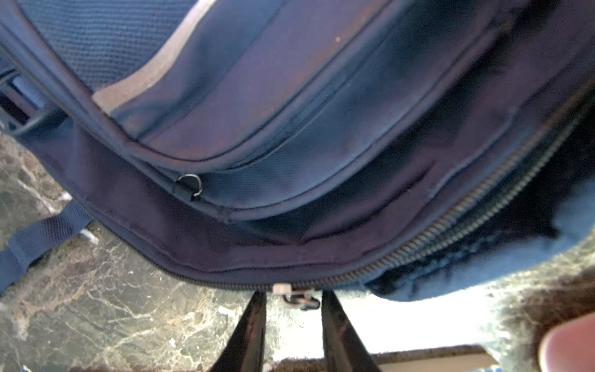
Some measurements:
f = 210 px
If the zip slider at column 284, row 291 drifted to the left in the image, would it gain clearance from the navy strap at column 50, row 231?
=> No.
Suppose you stand behind the camera facing the same way. Which shoulder, right or left, is the navy strap at column 50, row 231 closer to?
=> Left.
